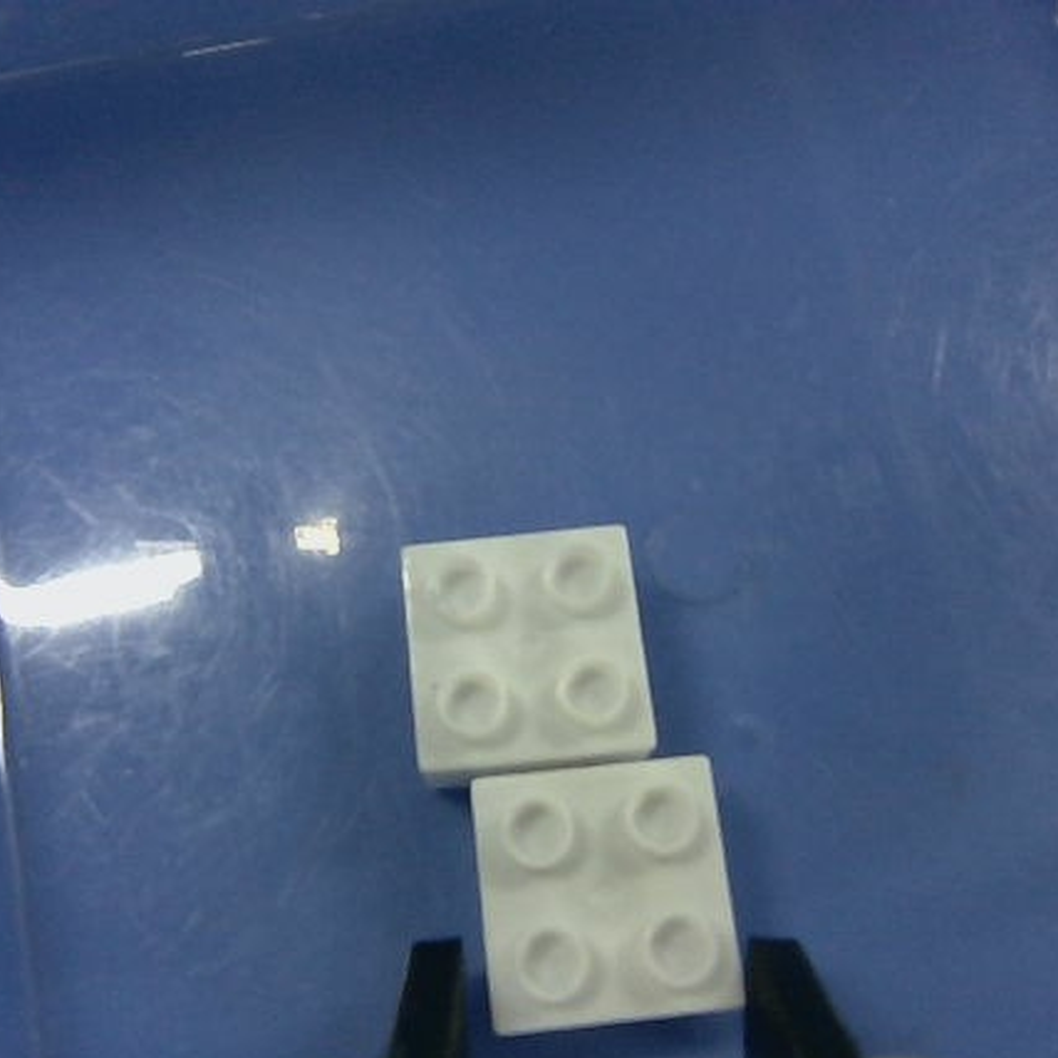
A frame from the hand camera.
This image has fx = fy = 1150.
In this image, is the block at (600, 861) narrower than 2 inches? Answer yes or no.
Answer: yes
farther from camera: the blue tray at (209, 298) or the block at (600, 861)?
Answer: the blue tray
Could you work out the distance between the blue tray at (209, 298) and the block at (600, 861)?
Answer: 4.5 inches
